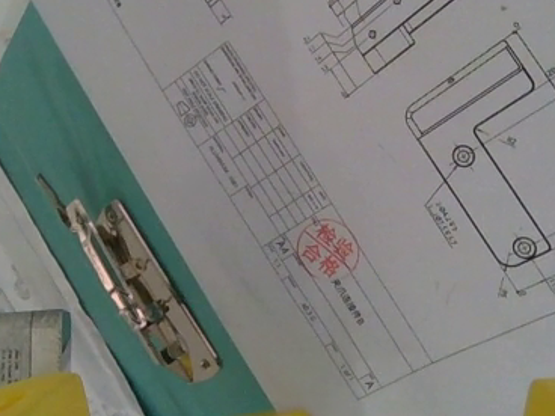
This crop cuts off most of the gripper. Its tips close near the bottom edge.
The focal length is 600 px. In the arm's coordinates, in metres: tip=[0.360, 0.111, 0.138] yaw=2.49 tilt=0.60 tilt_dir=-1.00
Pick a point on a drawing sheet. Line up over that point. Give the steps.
Drawing sheet: pixel (424, 36)
Where the gripper would land: (513, 212)
Gap right in the image ≈ -0.032 m
Gap up in the image ≈ 0.056 m
Image right, in the arm's axes = (cos(yaw), sin(yaw)) = (cos(2.49), sin(2.49)) = (-0.795, 0.606)
Image up, in the arm's axes = (-sin(yaw), cos(yaw)) = (-0.606, -0.795)
Move = gap right × image right + gap up × image up = -0.032 × (-0.795, 0.606) + 0.056 × (-0.606, -0.795) = (-0.008, -0.064) m
New position = tip + move = (0.360, 0.111) + (-0.008, -0.064) = (0.352, 0.047) m
Length of the move = √((-0.008)² + (-0.064)²) = 0.064 m
Lined up before the move (within 0.02 m)? 0.064 ≥ 0.02, so no
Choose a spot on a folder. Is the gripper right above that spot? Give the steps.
Folder: pixel (9, 106)
Where the gripper would land: (513, 212)
Gap right in the image ≈ -0.274 m
Gap up in the image ≈ 0.018 m
Image right, in the arm's axes = (cos(yaw), sin(yaw)) = (cos(2.49), sin(2.49)) = (-0.795, 0.606)
Image up, in the arm's axes = (-sin(yaw), cos(yaw)) = (-0.606, -0.795)
Move = gap right × image right + gap up × image up = -0.274 × (-0.795, 0.606) + 0.018 × (-0.606, -0.795) = (0.207, -0.180) m
New position = tip + move = (0.360, 0.111) + (0.207, -0.180) = (0.567, -0.069) m
Length of the move = √(0.207² + (-0.180)²) = 0.274 m
Lined up (within 0.02 m)? 0.274 ≥ 0.02, so no
